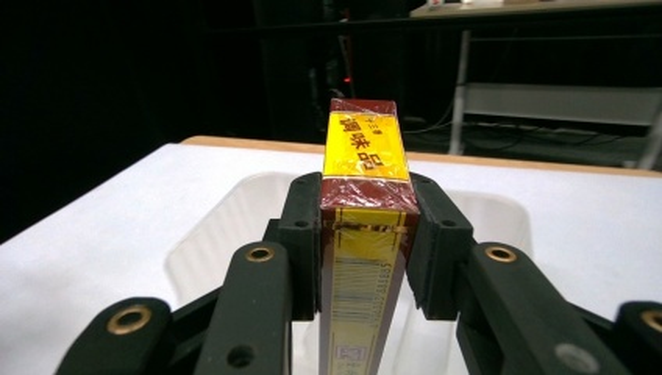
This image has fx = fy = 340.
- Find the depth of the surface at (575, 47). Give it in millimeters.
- 1473 mm
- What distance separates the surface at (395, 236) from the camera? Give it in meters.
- 0.081 m
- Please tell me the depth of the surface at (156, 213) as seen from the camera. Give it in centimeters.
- 45.7 cm
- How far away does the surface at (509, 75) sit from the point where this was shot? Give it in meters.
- 1.646 m
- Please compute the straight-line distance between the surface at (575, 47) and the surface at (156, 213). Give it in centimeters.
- 177.6 cm
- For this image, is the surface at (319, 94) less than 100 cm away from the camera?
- No
